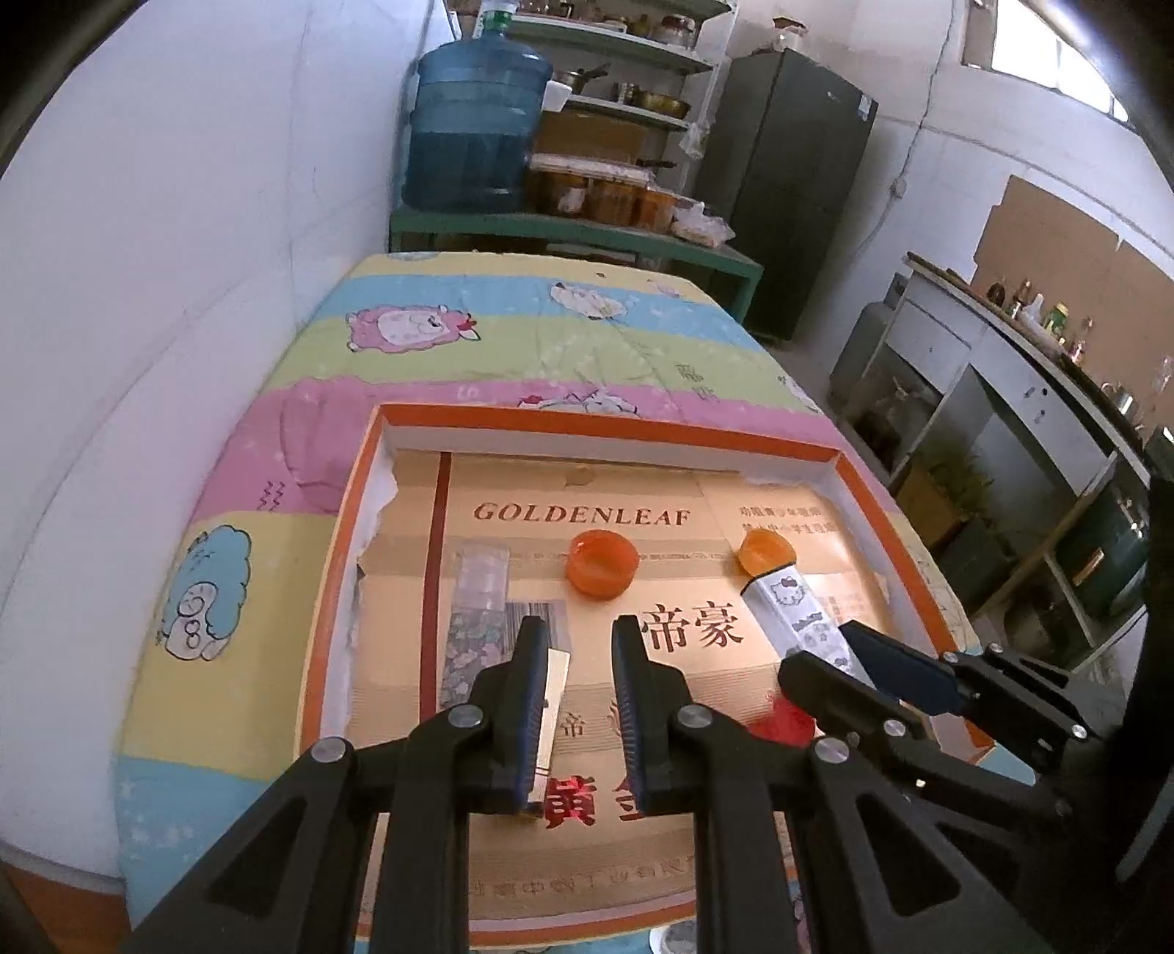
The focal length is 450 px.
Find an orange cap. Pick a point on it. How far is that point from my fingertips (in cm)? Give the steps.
Where the fingertips would meet: at (580, 630), depth ≈ 13.1 cm
Orange cap: at (600, 562), depth ≈ 19.3 cm
Forward = object depth - fingertip depth = 19.3 - 13.1 = 6.2 cm
Right of the fingertips ≈ 0.8 cm
Down from the fingertips ≈ -1.3 cm
Distance = sqrt(forward^2 + right^2 + down^2) = sqrt(6.2^2 + 0.8^2 + (-1.3)^2) = 6.4 cm
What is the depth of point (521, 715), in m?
0.077
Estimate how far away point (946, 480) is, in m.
1.006
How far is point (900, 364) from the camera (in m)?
1.141
